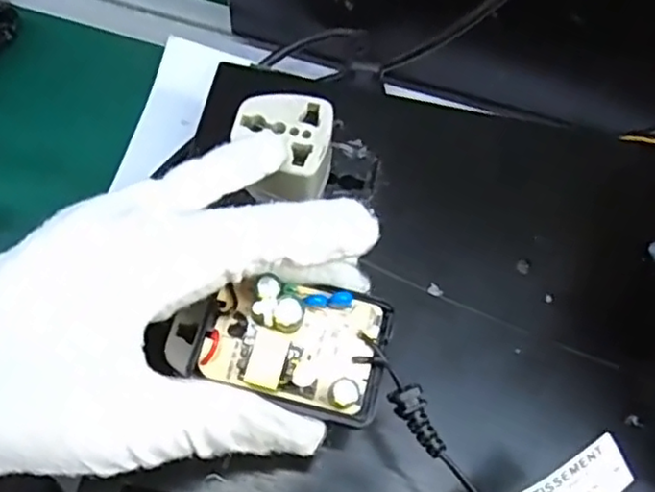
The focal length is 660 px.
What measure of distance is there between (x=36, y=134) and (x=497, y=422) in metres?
0.295

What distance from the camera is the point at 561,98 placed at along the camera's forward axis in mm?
349

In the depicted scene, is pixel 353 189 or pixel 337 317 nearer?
pixel 337 317

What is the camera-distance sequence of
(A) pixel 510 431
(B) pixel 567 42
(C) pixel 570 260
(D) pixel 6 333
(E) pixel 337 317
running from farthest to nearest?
(B) pixel 567 42 > (C) pixel 570 260 > (A) pixel 510 431 > (E) pixel 337 317 > (D) pixel 6 333

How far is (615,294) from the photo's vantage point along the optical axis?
275 mm

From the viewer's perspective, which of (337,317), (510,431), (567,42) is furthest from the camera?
(567,42)

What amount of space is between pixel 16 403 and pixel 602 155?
0.258 metres

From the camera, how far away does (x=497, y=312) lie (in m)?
0.269

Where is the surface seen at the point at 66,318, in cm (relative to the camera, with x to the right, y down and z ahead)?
(-7.1, 2.0, 18.1)

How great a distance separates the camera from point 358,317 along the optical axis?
0.208 metres

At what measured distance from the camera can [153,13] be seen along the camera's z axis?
0.405 meters

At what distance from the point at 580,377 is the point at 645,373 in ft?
0.087

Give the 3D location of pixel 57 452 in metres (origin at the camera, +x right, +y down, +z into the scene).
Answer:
(-0.074, 0.056, 0.180)

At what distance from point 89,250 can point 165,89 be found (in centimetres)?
20.5

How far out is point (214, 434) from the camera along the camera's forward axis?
7.51 inches

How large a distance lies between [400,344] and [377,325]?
0.185 feet

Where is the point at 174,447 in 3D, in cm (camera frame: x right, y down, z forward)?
(-4.4, 5.7, 18.8)

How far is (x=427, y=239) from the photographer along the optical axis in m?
0.280

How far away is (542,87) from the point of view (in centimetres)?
35.0

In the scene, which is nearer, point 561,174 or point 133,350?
point 133,350

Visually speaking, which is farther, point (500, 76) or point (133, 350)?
point (500, 76)

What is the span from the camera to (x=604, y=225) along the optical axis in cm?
28.8

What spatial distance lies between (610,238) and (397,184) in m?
0.095
